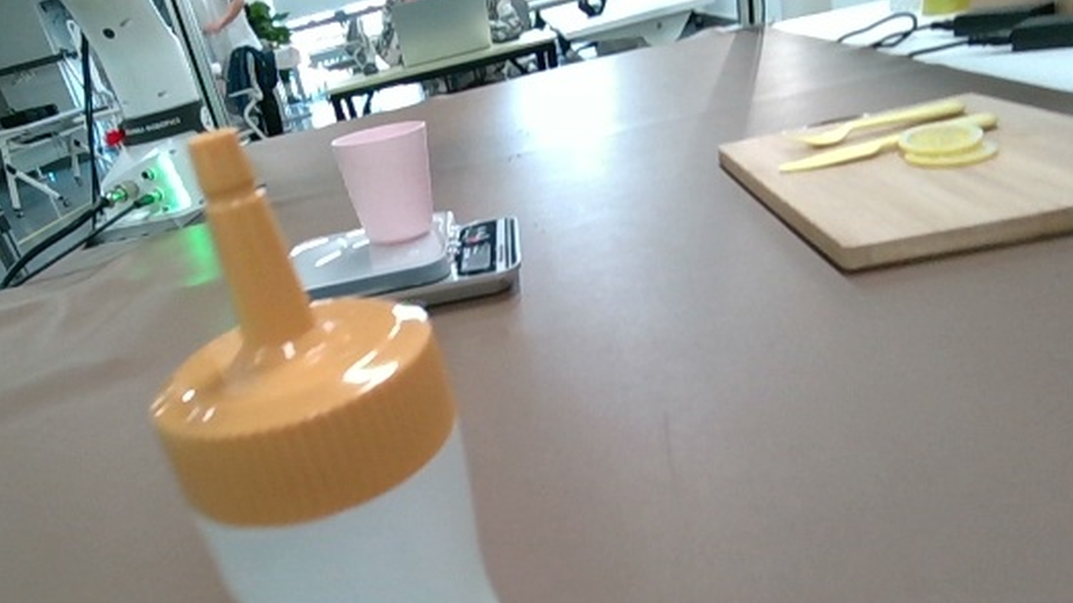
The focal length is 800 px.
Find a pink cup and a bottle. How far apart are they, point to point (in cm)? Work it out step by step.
Pink cup: at (380, 158), depth ≈ 60.1 cm
Bottle: at (308, 425), depth ≈ 12.1 cm
Difference across the image ≈ 18.2 cm
Depth difference = 60.1 - 12.1 = 48.0 cm
Distance = √(difference across the image² + depth difference²) = √(18.2² + 48.0²) = 51.3 cm
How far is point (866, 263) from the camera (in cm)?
49.0
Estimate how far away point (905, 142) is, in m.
0.62
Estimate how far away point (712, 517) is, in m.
0.32
